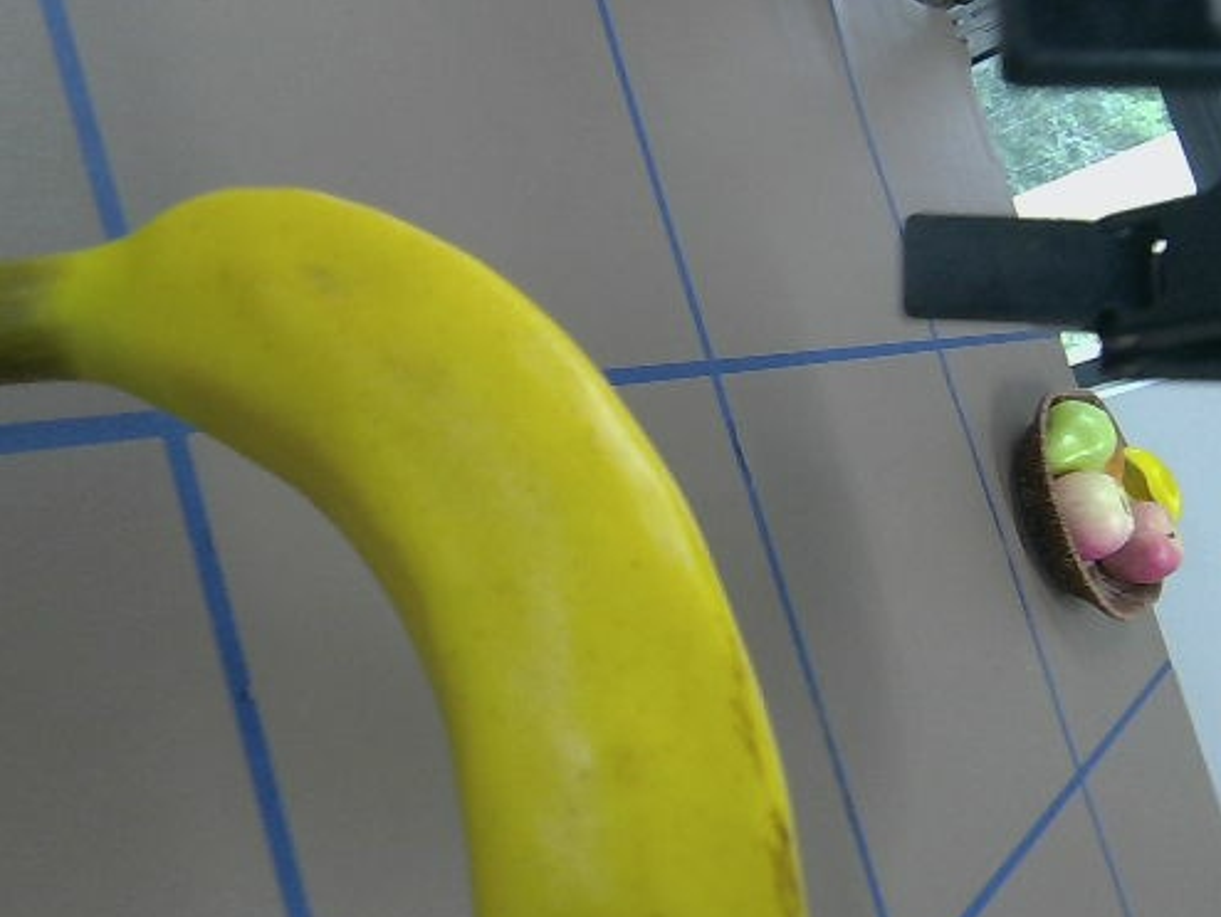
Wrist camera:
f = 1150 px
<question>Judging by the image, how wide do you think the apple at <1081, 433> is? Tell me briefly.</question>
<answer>Somewhere near 6.9 cm.</answer>
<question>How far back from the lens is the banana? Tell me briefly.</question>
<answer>Depth: 13.2 cm.</answer>
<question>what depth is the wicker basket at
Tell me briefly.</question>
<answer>Looks like 105.8 cm.</answer>
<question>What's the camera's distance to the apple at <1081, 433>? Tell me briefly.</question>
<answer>Estimated at 108.6 cm.</answer>
